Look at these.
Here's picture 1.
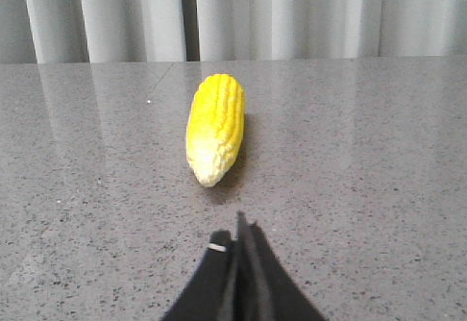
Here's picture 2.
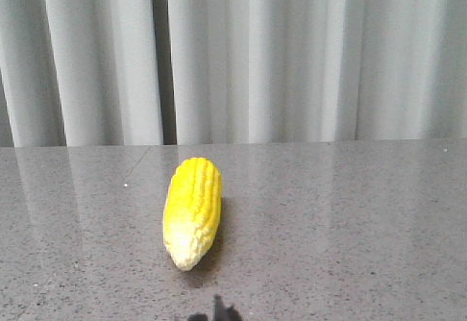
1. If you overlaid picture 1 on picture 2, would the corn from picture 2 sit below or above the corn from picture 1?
Below
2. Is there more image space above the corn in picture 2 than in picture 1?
Yes
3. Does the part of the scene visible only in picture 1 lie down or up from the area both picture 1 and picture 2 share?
Down
